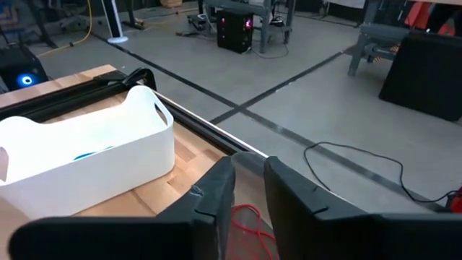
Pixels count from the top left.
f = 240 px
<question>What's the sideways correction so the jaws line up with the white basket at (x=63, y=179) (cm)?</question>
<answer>Left: 18.9cm</answer>
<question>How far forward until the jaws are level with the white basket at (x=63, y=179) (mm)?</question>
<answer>Approximately 117mm</answer>
